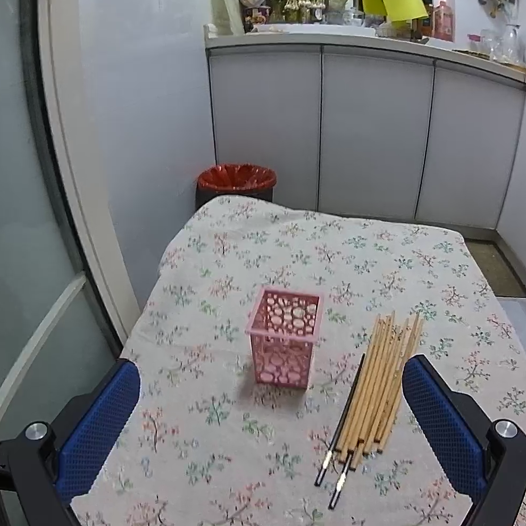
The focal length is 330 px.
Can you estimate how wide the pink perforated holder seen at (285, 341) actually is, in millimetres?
70 millimetres or so.
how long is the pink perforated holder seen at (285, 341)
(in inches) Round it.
5 inches or so.
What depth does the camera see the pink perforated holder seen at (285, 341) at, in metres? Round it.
I'd say 0.34 metres.
